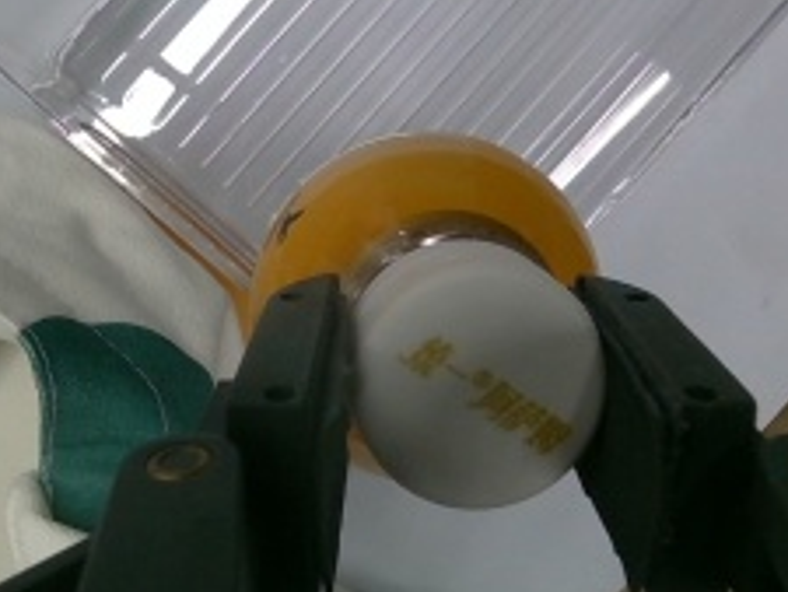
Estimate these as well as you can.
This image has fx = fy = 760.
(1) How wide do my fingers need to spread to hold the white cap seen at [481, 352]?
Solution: My estimate is 2.9 centimetres.
